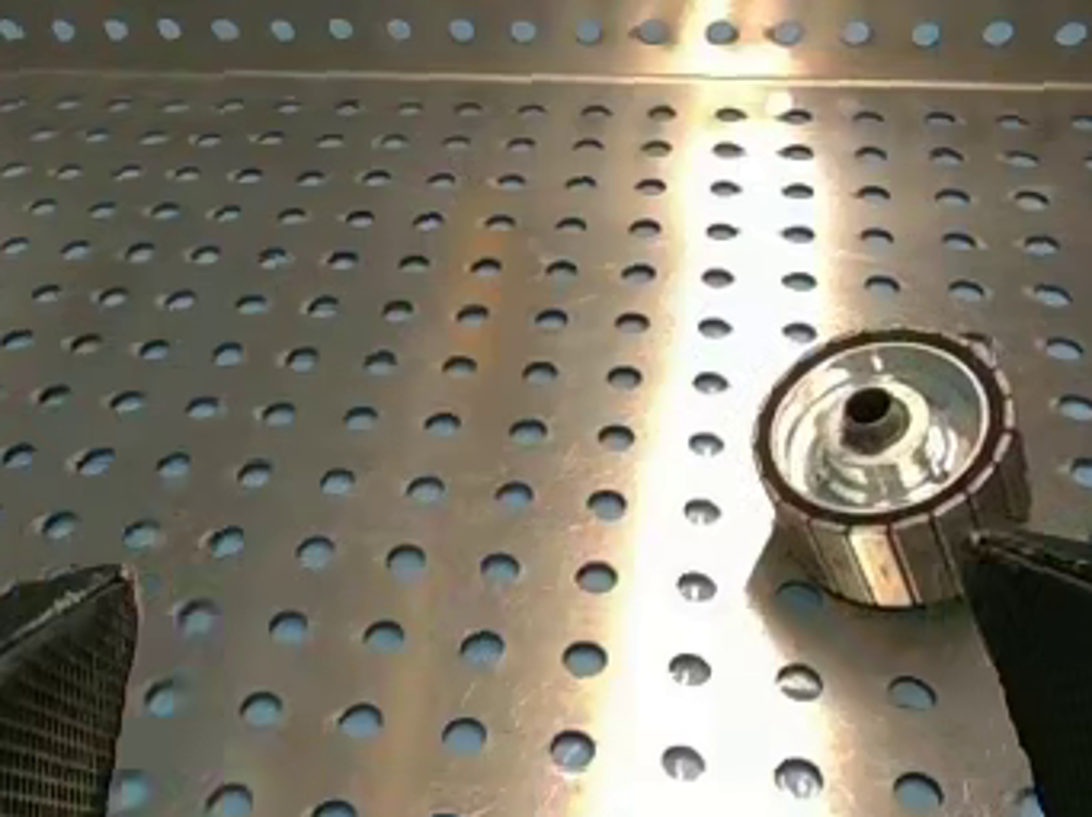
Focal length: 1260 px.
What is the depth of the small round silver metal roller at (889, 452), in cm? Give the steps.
Physical span ~ 4.1 cm
Endpoints: (860, 335), (927, 602)
Span in the image = sqrt((927 - 860)**2 + (602 - 335)**2) = 275 px
Depth = focal length * physical span / span in the image = 1260 * 4.1 / 275 = 18.8 cm
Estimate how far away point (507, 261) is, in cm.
25.7
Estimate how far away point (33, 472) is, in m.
0.228
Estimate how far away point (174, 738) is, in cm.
18.6
